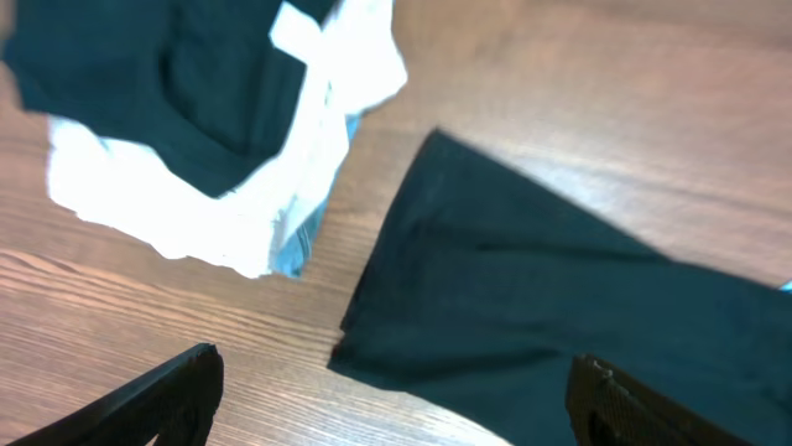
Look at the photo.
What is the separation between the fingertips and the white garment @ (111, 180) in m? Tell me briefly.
Around 0.33 meters, I'd say.
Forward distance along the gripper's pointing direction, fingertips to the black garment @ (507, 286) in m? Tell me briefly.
Roughly 0.25 meters.
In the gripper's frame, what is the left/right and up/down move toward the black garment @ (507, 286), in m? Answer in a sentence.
It's 0.11 meters to the right and 0.15 meters down in the gripper's frame.
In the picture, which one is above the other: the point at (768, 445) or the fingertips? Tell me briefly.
In the picture, the fingertips are above the point at (768, 445).
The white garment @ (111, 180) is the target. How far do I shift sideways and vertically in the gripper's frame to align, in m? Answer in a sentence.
To line the gripper up with the white garment @ (111, 180) in its own frame, it should move 0.23 meters to the left and 0.04 meters down.
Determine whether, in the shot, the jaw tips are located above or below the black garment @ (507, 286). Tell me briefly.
The jaw tips appear below the black garment @ (507, 286) in the shot.
